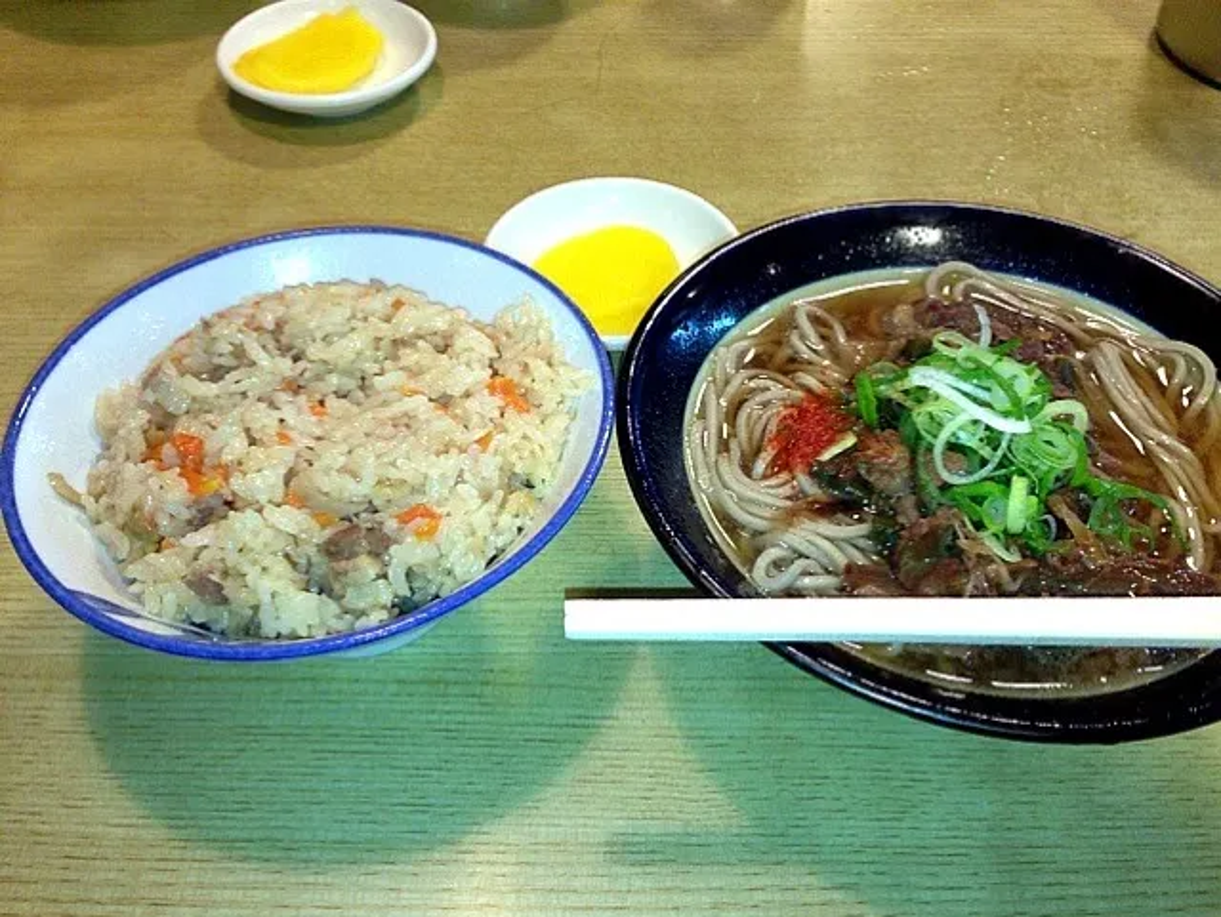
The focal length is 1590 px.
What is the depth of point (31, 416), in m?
0.424
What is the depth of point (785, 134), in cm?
64.0
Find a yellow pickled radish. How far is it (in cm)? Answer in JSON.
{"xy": [611, 273], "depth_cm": 55.3}
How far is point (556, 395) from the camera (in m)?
0.441
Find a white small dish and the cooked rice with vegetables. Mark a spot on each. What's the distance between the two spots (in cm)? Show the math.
White small dish: pixel (605, 212), depth ≈ 57.5 cm
Cooked rice with vegetables: pixel (327, 458), depth ≈ 41.9 cm
Difference across the image ≈ 11.5 cm
Depth difference = 57.5 − 41.9 = 15.6 cm
Distance = √(difference across the image² + depth difference²) = √(11.5² + 15.6²) = 19.4 cm
